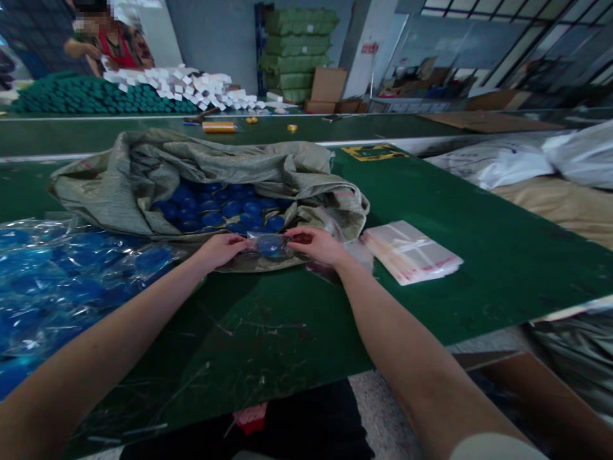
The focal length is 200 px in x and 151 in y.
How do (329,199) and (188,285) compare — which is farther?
(329,199)

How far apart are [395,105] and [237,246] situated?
231.2cm

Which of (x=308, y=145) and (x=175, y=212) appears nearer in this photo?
(x=175, y=212)

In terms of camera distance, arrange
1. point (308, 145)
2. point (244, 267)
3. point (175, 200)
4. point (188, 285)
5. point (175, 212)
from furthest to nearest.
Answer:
point (308, 145), point (175, 200), point (175, 212), point (244, 267), point (188, 285)

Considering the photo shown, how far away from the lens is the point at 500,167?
3.125ft

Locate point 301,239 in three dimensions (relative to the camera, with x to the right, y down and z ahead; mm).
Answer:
(-13, 28, 441)

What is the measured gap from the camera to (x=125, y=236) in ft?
1.216

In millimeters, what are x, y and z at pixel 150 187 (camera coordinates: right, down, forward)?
(-344, -124, 395)

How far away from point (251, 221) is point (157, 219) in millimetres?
194

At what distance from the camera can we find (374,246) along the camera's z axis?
46.5 centimetres

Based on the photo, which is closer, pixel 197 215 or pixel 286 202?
pixel 197 215

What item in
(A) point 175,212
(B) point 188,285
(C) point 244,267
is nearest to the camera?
(B) point 188,285

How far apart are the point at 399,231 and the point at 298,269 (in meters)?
0.253

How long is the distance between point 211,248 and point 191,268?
55mm

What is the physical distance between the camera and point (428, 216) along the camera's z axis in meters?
0.622

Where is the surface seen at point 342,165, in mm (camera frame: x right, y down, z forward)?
(140, -340, 826)

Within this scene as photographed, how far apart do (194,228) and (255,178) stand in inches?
9.60

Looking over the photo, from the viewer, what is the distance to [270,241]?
417 mm

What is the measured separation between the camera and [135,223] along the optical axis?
0.340 m

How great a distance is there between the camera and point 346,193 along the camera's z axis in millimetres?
460

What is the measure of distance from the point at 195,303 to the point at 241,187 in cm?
41.1

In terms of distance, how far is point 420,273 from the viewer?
0.399 m

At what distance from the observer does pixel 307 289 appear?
37.4cm
